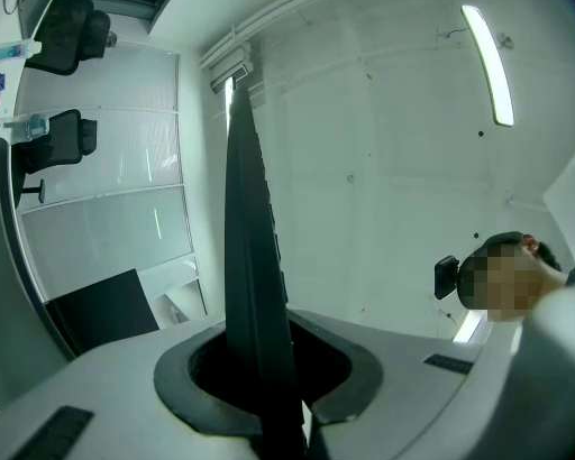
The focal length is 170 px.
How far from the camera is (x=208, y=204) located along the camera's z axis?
116.95 inches

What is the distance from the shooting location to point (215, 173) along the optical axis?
2988 millimetres

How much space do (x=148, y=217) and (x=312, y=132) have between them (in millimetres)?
2784

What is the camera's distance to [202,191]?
9.299ft

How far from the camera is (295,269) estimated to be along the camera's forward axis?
3056 millimetres

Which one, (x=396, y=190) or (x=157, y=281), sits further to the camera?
(x=157, y=281)

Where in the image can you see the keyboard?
(253,269)

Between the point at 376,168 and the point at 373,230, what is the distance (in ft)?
2.640

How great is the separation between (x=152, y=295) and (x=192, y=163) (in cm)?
242.5

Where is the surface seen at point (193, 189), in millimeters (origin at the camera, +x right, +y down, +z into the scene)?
(-1649, -739, 2679)

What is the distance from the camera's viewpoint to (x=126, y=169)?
1690 millimetres

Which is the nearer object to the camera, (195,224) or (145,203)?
(145,203)

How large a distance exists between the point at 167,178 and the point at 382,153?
123.08 inches

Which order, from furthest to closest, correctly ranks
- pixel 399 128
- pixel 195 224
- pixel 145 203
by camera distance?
pixel 195 224
pixel 145 203
pixel 399 128

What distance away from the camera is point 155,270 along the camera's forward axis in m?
2.242

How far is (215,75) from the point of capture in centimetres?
245.5

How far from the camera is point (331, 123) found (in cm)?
211.4

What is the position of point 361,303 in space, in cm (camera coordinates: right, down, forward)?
(117.6, 114.6, 250.9)
